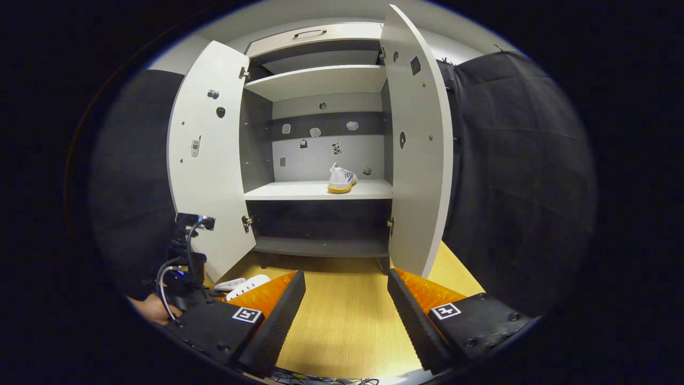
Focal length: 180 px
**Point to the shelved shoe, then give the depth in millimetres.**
[342, 179], 450 millimeters

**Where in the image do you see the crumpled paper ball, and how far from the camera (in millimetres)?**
not found

